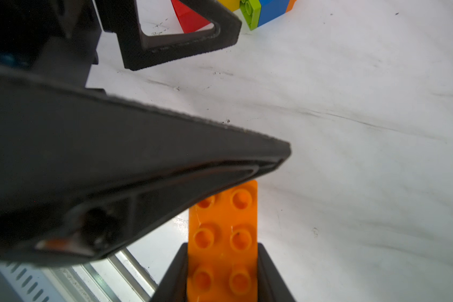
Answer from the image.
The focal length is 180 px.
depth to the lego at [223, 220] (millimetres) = 79
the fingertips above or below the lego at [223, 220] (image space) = below
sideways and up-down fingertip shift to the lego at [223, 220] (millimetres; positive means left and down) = 0, -29
